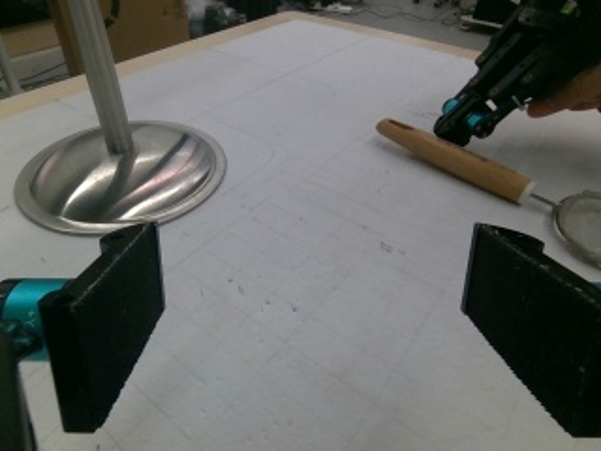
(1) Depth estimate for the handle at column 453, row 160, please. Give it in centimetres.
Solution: 31.1 centimetres
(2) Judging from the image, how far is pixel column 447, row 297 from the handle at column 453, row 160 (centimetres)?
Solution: 12.6 centimetres
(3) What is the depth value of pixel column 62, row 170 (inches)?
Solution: 11.1 inches
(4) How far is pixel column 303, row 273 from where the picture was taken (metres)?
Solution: 0.233 metres
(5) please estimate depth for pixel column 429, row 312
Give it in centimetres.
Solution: 21.8 centimetres
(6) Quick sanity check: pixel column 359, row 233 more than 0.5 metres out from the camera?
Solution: no
